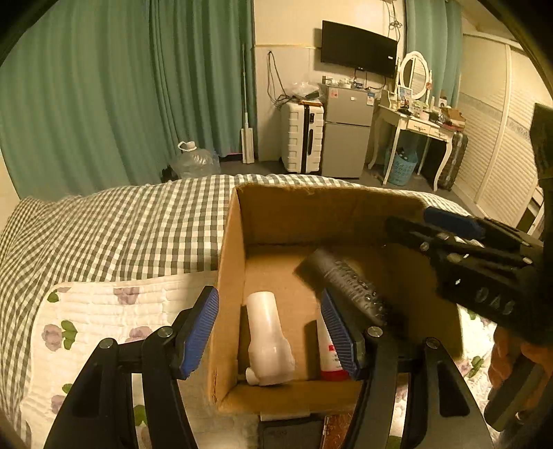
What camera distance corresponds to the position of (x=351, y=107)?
4.312ft

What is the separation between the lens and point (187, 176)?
1373 millimetres

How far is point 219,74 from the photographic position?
4.766 ft

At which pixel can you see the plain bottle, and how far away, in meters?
(268, 335), 0.194 meters

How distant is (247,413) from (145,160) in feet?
5.96

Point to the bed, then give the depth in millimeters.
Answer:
(121, 224), 321 millimeters

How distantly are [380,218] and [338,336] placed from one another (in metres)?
0.20

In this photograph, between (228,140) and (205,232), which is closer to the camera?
(205,232)

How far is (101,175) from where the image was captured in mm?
942

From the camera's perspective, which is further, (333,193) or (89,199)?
(89,199)

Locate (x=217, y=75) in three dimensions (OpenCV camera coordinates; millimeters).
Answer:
(-454, -1429, 1444)

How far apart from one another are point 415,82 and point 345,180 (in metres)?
1.32

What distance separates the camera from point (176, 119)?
1.69 meters

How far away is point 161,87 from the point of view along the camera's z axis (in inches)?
55.04

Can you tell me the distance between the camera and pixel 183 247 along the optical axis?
279 millimetres

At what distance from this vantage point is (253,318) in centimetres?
20.8

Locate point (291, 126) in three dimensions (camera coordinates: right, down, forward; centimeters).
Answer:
(17.0, -80.4, 140.0)

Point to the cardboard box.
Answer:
[228, 276]

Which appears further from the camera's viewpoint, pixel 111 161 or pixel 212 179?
pixel 111 161

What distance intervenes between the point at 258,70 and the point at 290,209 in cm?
185.2
